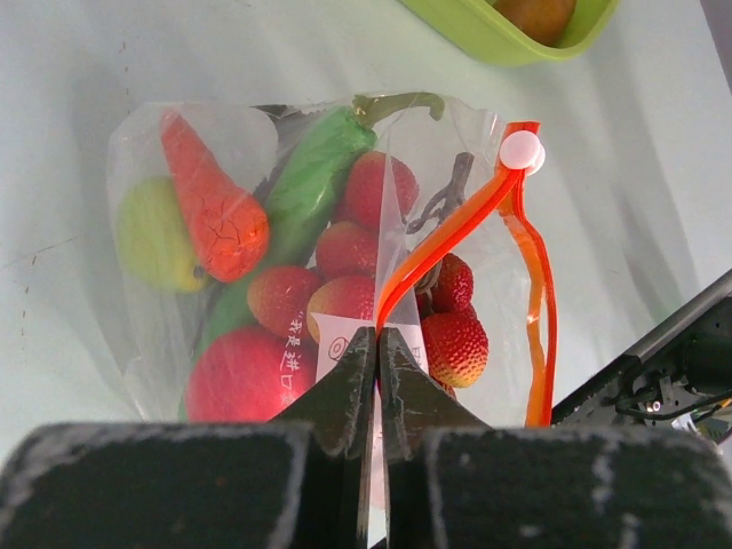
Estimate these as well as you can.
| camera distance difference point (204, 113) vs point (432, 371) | 11 centimetres |
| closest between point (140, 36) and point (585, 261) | point (140, 36) |
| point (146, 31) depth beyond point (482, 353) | 10 centimetres |
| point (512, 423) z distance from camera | 44 centimetres |
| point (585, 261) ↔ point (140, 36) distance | 43 centimetres |
